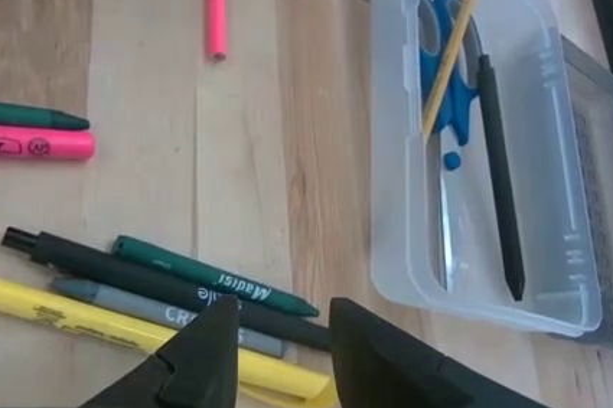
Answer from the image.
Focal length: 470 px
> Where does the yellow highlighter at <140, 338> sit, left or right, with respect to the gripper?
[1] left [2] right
[1] left
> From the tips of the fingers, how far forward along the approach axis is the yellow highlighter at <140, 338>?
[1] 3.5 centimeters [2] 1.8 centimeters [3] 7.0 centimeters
[1] 3.5 centimeters
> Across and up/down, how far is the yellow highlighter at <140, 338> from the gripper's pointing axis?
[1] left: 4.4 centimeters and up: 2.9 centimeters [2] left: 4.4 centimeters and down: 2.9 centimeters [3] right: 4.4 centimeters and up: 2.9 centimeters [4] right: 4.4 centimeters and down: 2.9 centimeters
[2] left: 4.4 centimeters and down: 2.9 centimeters
